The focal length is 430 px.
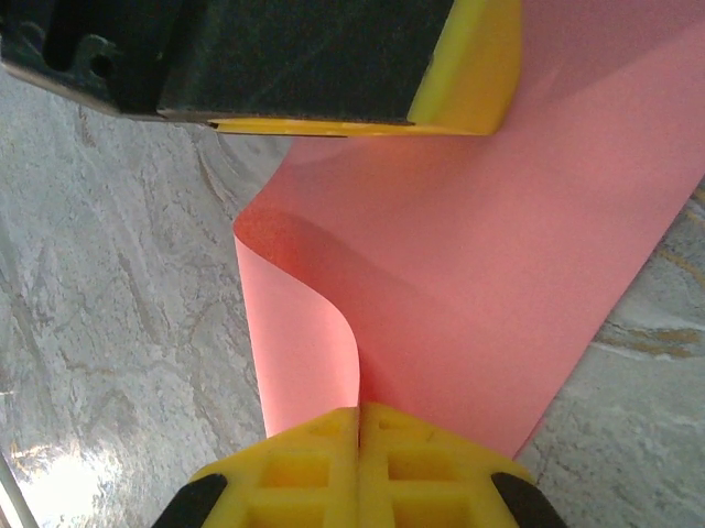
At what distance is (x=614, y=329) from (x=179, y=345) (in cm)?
13.6

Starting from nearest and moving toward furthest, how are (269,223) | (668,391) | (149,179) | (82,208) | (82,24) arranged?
(82,24), (668,391), (269,223), (149,179), (82,208)

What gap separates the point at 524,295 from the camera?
0.304 ft

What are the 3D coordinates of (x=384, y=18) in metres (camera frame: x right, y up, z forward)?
(0.004, 0.035, 0.061)

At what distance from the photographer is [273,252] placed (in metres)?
0.130

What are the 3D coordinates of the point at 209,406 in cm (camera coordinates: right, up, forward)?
(-4.9, -4.8, 14.5)

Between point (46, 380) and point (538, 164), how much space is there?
0.758 feet

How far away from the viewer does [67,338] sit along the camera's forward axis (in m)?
0.197

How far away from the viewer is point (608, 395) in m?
0.086

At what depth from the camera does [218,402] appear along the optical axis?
0.143m

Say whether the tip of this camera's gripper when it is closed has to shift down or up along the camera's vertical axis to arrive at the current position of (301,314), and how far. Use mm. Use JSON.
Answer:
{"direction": "up", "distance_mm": 21}

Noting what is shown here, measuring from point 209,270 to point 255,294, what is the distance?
2.8 cm

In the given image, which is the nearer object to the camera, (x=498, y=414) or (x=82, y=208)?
(x=498, y=414)

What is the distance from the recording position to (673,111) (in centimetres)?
8.1

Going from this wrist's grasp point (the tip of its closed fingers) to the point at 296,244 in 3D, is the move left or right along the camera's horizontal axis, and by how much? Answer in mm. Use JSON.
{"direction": "left", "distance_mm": 18}

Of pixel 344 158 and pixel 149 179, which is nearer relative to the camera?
pixel 344 158

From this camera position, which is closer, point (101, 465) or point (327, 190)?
point (327, 190)

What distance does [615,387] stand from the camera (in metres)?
0.085

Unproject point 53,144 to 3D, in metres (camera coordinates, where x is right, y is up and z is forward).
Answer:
(-0.156, 0.062, 0.221)

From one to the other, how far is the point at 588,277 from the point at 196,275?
124mm

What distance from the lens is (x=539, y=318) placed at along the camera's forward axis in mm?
91

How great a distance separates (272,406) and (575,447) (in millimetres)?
78

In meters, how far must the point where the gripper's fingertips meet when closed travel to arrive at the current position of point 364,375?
0.019

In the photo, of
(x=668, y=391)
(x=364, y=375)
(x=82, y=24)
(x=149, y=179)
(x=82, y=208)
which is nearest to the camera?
(x=82, y=24)

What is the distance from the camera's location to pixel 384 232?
11.1cm

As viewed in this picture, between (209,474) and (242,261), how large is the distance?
0.269 ft

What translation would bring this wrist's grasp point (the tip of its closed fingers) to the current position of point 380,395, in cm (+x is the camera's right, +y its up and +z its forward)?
(0.6, 0.2, 1.6)
